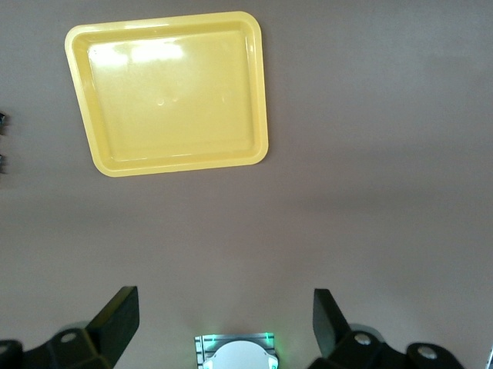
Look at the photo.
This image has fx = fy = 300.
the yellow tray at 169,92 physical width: 335 millimetres
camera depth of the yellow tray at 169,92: 557 millimetres
